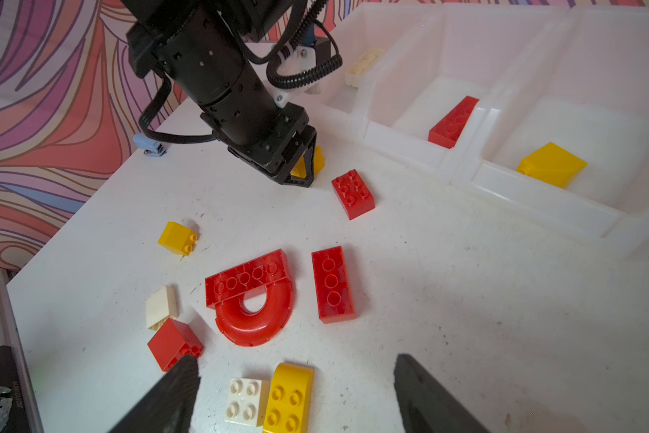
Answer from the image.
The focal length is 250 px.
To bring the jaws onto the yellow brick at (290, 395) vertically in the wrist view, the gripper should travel 12.5cm down.
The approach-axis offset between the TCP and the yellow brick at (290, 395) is 6.7cm.
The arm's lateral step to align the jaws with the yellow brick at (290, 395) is 0.4cm left.
